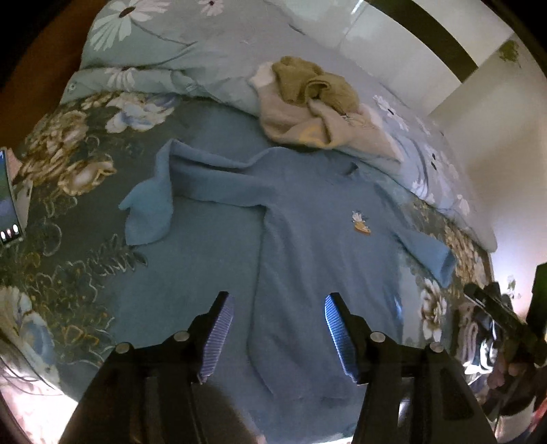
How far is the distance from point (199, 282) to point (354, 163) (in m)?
0.440

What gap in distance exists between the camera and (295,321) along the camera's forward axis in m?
0.295

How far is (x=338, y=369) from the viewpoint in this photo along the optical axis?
29.0 centimetres

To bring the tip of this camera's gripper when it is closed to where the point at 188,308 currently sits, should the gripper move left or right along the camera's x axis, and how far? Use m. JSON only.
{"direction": "left", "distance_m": 0.115}

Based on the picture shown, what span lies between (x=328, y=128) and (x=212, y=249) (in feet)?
1.089

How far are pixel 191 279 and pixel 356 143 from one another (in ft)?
1.509

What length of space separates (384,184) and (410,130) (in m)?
0.428

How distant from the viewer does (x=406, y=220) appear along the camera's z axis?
0.482 metres

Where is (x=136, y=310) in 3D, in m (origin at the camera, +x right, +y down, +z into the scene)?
(-0.182, 0.091, 0.221)

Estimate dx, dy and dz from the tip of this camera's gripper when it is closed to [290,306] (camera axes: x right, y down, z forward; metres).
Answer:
(0.022, 0.063, 0.171)

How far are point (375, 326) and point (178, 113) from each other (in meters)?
0.576

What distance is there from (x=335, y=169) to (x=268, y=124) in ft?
0.582

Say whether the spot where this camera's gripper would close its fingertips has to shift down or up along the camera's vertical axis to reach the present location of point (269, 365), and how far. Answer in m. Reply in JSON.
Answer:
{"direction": "down", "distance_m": 0.140}

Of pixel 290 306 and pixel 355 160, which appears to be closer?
pixel 290 306

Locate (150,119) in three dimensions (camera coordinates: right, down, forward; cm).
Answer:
(-24.7, -24.0, 31.2)

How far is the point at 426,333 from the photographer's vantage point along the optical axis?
393 mm

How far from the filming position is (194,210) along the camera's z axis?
0.982 feet

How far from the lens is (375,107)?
0.582 meters

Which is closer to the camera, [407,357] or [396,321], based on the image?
[407,357]

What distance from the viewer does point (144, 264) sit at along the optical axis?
246 millimetres

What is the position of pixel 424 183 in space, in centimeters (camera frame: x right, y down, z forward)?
(49.5, -19.1, 55.7)

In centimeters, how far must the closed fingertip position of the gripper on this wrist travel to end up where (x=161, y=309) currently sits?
19.0

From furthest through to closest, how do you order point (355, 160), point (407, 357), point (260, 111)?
point (355, 160)
point (260, 111)
point (407, 357)

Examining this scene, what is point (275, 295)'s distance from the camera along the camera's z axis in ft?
0.981

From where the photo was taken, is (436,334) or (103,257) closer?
(103,257)

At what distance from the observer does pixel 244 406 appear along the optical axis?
8.84 inches

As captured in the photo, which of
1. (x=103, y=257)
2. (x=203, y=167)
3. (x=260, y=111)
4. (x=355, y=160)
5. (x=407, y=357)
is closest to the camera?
(x=407, y=357)
